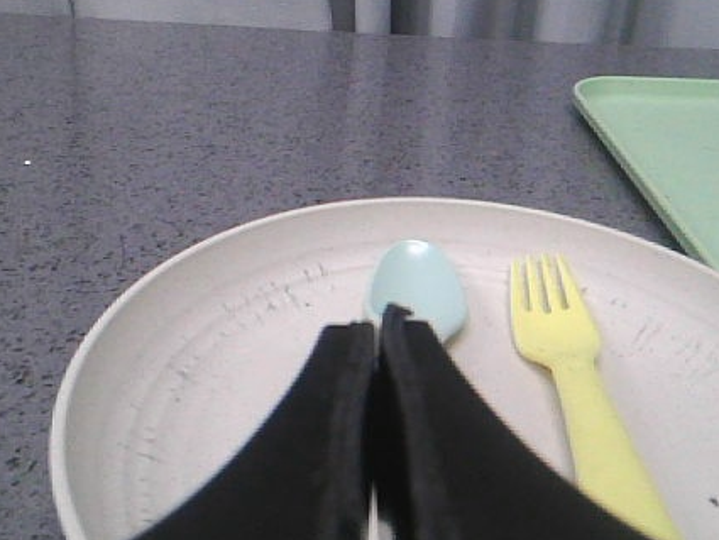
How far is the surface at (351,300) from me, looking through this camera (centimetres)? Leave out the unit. 28.3
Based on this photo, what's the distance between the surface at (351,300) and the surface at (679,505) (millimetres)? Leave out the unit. 118
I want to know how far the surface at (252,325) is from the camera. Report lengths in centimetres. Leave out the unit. 26.4
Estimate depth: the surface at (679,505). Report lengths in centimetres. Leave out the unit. 21.2
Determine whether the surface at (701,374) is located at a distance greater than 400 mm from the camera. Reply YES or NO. NO.
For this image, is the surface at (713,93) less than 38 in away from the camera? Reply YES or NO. YES.
